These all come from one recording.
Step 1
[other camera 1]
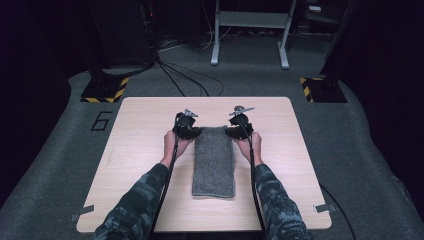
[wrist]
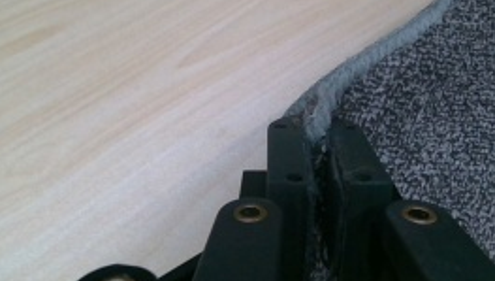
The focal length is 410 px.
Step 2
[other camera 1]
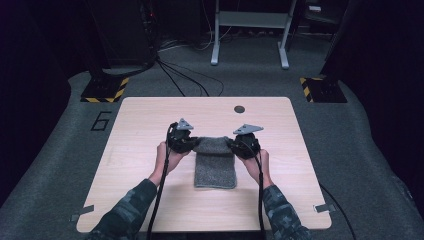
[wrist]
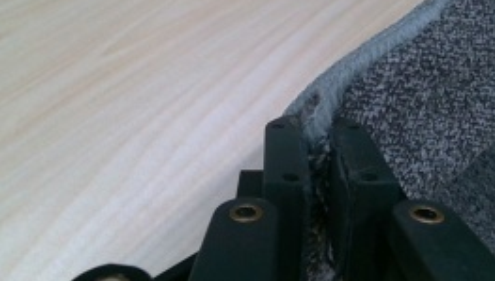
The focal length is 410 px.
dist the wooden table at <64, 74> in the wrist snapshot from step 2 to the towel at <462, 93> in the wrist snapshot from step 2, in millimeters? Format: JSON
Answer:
{"value_mm": 216}
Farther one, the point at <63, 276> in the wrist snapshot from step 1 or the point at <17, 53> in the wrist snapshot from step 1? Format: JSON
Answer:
{"value": "point at <17, 53> in the wrist snapshot from step 1"}
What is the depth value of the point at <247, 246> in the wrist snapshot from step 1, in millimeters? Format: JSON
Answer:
{"value_mm": 63}
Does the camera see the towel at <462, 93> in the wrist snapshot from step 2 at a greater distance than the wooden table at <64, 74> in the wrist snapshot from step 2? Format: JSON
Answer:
{"value": false}
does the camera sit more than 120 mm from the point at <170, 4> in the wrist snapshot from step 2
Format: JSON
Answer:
{"value": true}
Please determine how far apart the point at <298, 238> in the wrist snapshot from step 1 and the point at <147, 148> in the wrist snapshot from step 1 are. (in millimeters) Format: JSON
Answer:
{"value_mm": 115}
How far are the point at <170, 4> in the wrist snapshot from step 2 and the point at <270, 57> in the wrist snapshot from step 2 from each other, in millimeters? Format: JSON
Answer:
{"value_mm": 80}
